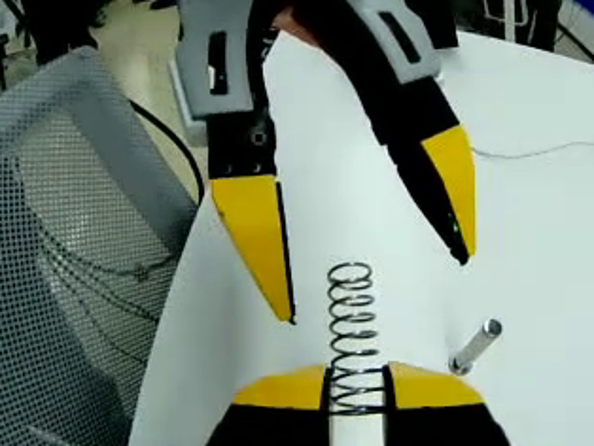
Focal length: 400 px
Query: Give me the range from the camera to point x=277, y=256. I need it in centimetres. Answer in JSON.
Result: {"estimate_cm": 12.6}
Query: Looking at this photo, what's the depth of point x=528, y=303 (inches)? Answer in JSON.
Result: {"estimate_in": 10.8}
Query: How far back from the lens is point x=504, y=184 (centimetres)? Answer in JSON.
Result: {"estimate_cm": 36.8}
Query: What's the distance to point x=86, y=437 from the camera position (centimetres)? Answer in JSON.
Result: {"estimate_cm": 22.6}
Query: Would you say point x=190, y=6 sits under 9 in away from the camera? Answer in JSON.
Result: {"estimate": true}
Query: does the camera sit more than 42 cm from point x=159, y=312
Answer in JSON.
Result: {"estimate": false}
